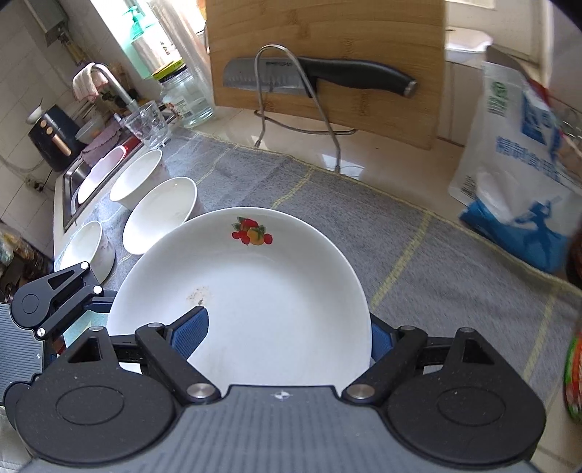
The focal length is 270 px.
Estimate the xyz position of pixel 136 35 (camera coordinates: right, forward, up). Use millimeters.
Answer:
(-494, 601, 712)

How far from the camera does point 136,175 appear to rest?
42.0cm

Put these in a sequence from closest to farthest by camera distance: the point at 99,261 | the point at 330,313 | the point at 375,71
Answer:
the point at 330,313 → the point at 375,71 → the point at 99,261

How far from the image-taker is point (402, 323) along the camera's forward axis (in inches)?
7.51

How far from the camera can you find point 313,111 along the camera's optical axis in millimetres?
280

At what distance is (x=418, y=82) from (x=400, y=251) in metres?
0.152

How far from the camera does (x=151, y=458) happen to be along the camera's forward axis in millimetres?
33

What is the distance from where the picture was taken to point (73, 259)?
352 mm

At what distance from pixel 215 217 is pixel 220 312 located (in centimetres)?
6.1

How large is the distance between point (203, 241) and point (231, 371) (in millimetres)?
86

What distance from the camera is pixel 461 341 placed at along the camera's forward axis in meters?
0.071

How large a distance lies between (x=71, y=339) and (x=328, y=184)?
1.378 feet

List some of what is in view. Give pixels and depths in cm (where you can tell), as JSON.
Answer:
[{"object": "white-blue bag", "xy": [509, 175], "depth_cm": 15.8}, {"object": "knife", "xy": [327, 75], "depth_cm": 22.3}, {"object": "white plate", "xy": [255, 291], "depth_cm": 16.5}, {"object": "bamboo board", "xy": [364, 36], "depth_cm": 18.8}, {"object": "wire rack", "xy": [320, 109]}, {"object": "sink", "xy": [84, 175]}]

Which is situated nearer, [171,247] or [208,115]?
[171,247]

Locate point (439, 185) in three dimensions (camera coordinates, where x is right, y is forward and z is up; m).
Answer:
(0.168, 0.250, 0.065)

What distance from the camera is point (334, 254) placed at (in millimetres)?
135

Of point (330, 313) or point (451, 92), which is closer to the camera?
point (330, 313)

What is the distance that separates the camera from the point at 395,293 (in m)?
0.207
